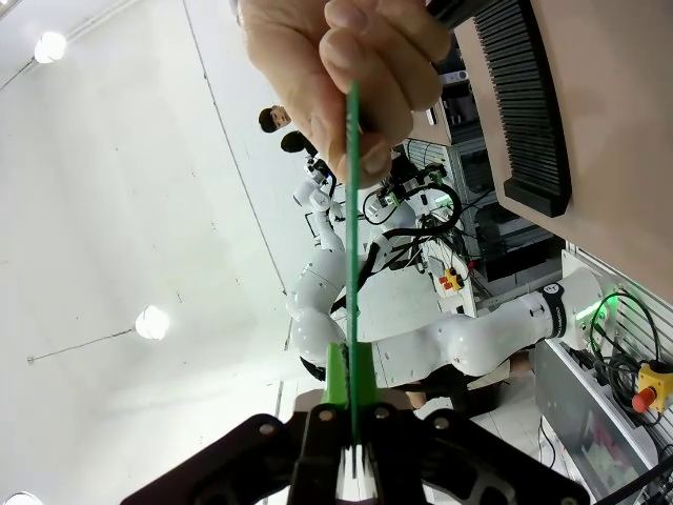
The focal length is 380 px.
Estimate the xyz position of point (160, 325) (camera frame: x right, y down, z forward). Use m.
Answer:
(-1.812, 0.649, 3.539)

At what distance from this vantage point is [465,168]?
5.838 feet

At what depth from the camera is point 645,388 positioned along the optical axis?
1.653 ft

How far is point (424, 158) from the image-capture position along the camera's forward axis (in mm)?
2202

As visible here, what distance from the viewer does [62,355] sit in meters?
4.518

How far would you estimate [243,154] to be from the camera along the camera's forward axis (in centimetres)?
488.6

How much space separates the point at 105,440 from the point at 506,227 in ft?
17.016

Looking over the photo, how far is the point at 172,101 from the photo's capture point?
443.2cm

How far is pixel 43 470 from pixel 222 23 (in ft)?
20.638

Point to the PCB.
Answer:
(350,254)

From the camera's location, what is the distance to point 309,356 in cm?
80.8

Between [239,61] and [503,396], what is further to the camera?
[239,61]

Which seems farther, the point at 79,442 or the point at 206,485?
the point at 79,442

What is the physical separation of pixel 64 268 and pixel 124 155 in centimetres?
210.2

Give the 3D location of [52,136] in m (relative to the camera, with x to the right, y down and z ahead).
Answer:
(-4.223, -1.854, 4.230)

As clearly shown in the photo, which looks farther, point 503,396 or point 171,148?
point 171,148

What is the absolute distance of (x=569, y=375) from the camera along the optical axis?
0.868 metres

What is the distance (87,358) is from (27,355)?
1192 millimetres
